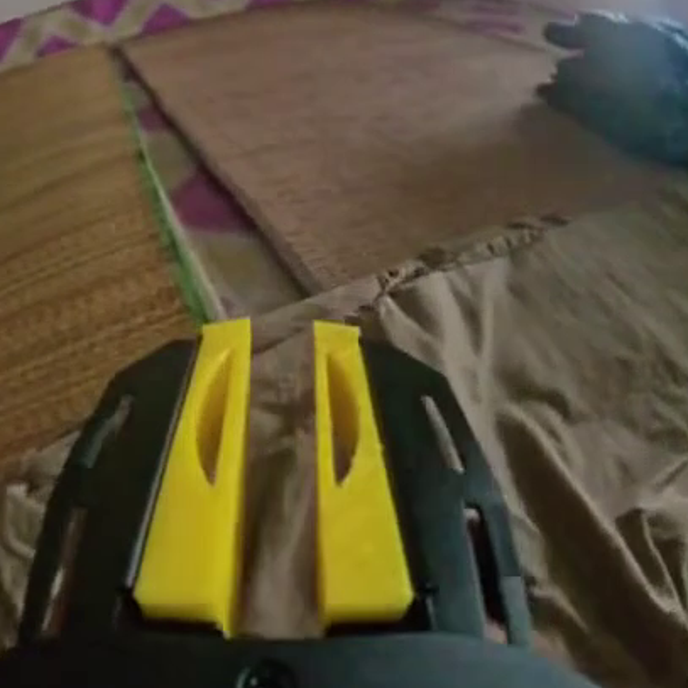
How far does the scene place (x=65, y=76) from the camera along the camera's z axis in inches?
38.51

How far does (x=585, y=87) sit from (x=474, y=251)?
0.468 metres

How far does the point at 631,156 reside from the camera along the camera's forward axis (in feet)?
2.006

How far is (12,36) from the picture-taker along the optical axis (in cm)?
115.1

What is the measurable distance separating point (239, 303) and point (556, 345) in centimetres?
27.5

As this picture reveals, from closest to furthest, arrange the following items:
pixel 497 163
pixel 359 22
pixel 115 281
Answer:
pixel 115 281, pixel 497 163, pixel 359 22

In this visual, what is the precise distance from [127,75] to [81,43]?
0.681 metres

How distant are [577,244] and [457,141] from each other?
26.2 cm

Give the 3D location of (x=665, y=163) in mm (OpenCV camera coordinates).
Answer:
(490, -261, 599)

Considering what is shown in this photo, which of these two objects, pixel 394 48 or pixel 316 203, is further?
pixel 394 48

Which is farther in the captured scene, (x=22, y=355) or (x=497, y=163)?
(x=497, y=163)

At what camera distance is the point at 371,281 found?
0.404 metres

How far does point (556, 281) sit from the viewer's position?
0.423 m

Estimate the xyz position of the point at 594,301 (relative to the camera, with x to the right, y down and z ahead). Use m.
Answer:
(0.231, -0.037, 0.407)

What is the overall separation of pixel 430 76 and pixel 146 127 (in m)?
0.540

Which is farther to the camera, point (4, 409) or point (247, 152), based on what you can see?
point (247, 152)

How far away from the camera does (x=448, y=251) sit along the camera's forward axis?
1.436 feet

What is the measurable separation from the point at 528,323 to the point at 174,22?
1.733 meters

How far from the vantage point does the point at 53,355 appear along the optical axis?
13.66 inches

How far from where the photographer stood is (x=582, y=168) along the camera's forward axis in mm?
579

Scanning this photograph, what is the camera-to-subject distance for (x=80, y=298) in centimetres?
39.3

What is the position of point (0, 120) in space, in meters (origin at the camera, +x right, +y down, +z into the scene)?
(-0.727, -0.479, 0.777)

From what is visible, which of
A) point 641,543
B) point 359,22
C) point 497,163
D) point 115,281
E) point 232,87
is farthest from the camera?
point 359,22
